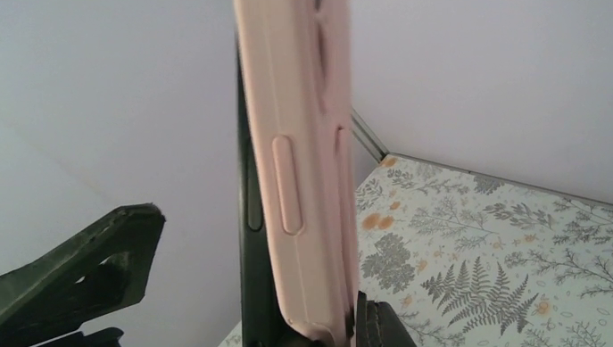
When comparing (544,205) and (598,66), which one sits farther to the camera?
(544,205)

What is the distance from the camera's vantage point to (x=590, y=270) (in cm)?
37.3

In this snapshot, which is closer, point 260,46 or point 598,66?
point 260,46

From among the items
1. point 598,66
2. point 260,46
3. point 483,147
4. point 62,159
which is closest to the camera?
point 260,46

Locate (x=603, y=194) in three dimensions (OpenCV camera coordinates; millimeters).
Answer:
(343, 23, 412)

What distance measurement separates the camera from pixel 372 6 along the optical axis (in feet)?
1.559

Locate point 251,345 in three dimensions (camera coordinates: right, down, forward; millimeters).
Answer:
(-12, 37, 82)

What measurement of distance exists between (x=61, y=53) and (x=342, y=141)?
2.381 feet

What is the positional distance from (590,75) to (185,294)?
0.773 meters

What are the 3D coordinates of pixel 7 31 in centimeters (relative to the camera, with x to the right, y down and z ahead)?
(-45.5, -21.6, 62.9)

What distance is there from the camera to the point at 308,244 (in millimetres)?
71

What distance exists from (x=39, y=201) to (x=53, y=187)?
1.21 inches

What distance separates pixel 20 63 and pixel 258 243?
73.5cm

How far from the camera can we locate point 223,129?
2.523 feet

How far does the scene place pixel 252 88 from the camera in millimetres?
69

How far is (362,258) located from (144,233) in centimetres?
56.2

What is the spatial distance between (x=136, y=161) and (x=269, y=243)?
0.720 m

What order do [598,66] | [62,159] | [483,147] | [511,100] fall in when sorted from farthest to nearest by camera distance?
[62,159] → [483,147] → [511,100] → [598,66]

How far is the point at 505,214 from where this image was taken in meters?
0.500

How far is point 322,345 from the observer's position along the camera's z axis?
70 mm

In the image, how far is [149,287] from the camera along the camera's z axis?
2.545 ft

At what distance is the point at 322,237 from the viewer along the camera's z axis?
71mm

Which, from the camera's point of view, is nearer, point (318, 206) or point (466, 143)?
point (318, 206)
